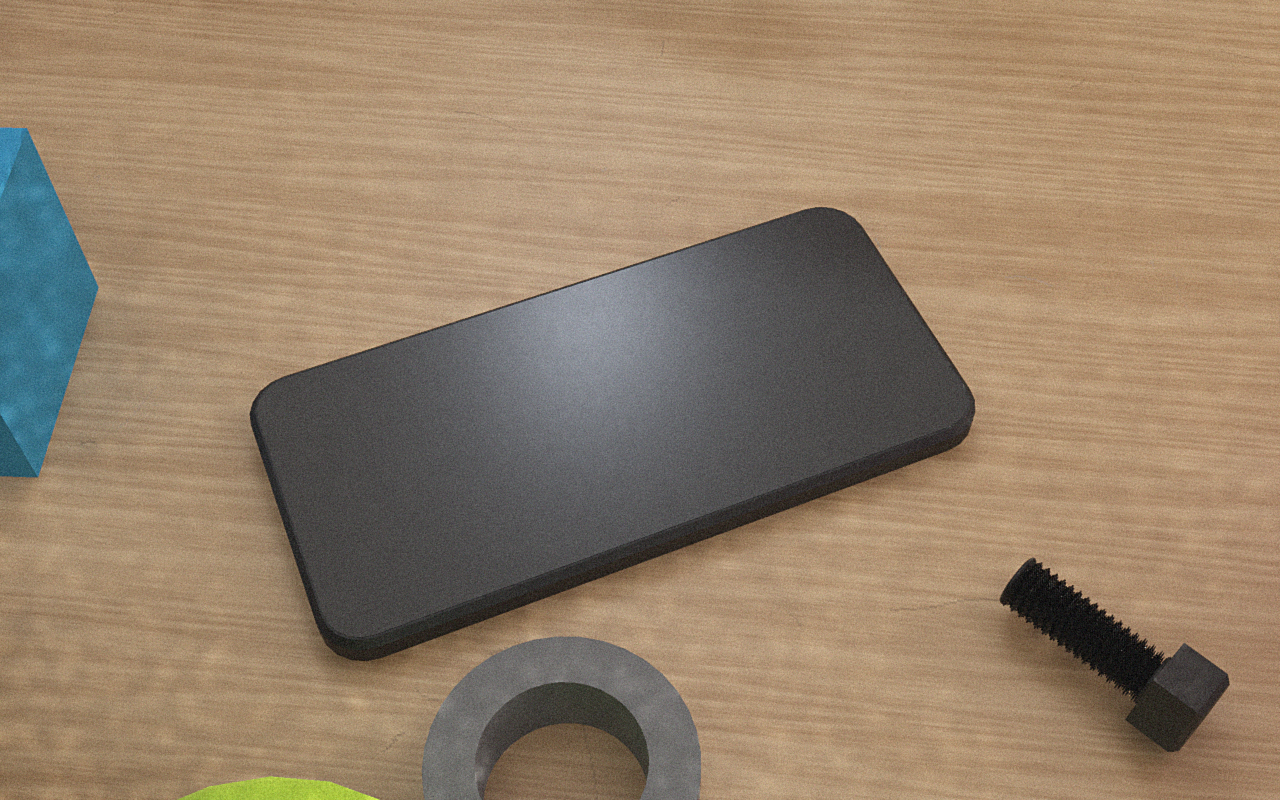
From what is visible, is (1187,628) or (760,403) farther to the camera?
(760,403)

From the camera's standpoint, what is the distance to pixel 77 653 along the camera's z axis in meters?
0.321

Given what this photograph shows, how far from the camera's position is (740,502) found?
0.332m

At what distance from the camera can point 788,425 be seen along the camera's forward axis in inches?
13.50

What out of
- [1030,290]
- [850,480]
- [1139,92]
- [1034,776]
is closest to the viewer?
[1034,776]

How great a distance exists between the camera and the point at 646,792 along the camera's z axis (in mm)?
283

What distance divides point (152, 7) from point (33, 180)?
116 millimetres

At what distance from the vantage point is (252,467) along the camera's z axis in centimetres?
34.7

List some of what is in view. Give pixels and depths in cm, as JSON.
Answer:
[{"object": "phone", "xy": [599, 427], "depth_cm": 34.3}]

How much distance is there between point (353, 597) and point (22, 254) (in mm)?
103

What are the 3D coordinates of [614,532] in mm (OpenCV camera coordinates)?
(-5, 28, 328)

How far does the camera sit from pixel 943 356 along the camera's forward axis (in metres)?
0.354

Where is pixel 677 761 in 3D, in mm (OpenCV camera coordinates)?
(7, 66, 287)

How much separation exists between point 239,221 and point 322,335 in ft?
0.143

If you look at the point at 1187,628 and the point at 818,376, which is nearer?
the point at 1187,628

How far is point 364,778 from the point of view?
0.305 metres

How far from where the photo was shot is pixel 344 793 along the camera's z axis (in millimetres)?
247

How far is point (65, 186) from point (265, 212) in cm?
5.3
